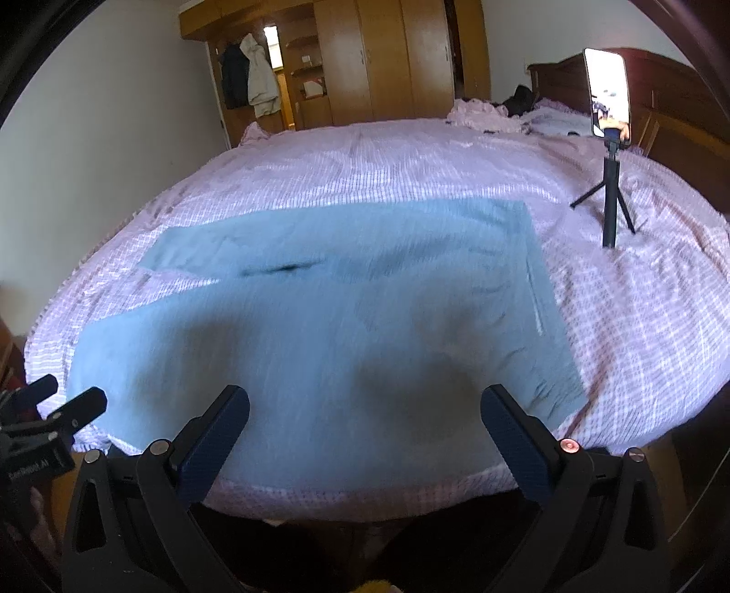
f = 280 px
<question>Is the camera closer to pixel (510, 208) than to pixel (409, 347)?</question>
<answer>no</answer>
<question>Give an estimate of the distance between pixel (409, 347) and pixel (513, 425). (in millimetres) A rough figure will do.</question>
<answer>Estimated: 137 mm.</answer>
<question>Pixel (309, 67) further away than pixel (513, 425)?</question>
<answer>yes</answer>
